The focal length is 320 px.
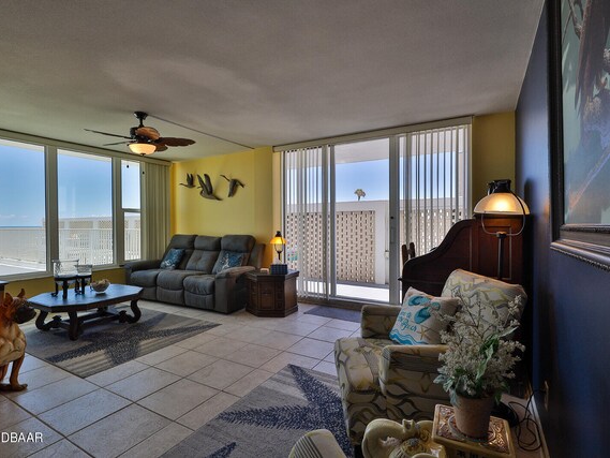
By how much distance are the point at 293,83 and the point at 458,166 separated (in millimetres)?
2267

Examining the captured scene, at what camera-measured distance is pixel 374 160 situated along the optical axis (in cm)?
537

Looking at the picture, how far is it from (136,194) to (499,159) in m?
5.88

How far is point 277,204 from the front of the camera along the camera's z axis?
5401mm

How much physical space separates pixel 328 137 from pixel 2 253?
4.94 meters

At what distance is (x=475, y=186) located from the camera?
387 centimetres

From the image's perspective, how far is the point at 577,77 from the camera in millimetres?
1198

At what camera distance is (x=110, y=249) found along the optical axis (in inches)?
223

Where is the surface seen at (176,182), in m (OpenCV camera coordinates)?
(-2.64, -0.95, 6.57)

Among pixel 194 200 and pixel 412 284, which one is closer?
pixel 412 284

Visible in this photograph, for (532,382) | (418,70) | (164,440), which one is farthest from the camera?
(418,70)

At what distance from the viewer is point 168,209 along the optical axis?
6519 millimetres

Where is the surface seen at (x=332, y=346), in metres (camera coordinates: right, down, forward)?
(0.29, 1.22, 3.35)

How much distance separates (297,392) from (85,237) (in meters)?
4.75

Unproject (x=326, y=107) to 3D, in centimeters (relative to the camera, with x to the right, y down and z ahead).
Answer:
(24, -134, 357)

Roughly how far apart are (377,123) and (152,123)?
2.88 metres

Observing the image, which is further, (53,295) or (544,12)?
(53,295)

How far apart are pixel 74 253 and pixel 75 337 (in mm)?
2195

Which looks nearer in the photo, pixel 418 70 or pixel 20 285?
pixel 418 70

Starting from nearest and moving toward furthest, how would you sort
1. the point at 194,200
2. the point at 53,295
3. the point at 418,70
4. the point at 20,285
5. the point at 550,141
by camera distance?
1. the point at 550,141
2. the point at 418,70
3. the point at 53,295
4. the point at 20,285
5. the point at 194,200

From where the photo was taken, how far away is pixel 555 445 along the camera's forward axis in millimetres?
1543

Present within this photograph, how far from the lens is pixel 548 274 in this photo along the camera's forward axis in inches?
71.3

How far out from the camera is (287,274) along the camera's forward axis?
15.0 ft
